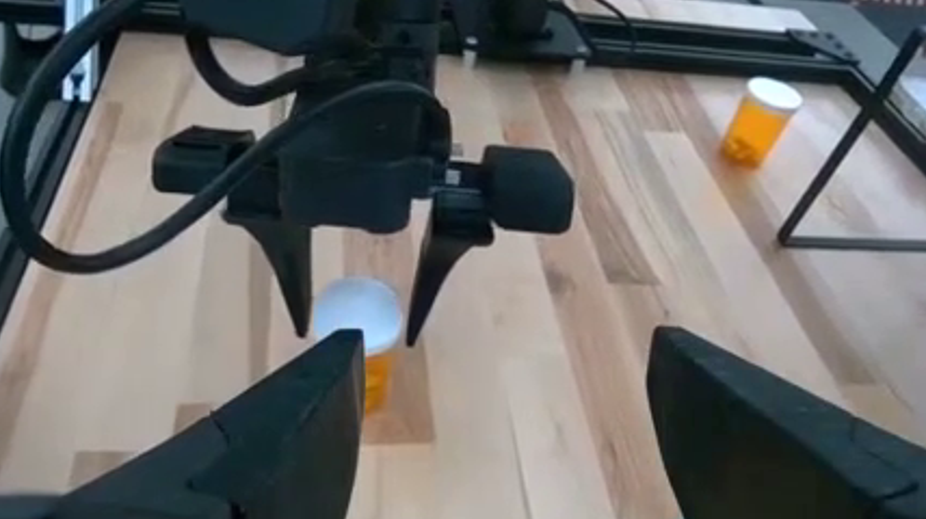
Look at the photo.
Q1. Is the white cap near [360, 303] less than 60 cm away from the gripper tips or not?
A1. Yep.

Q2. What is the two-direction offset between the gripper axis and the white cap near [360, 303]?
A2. Left by 5.3 cm and down by 9.5 cm.

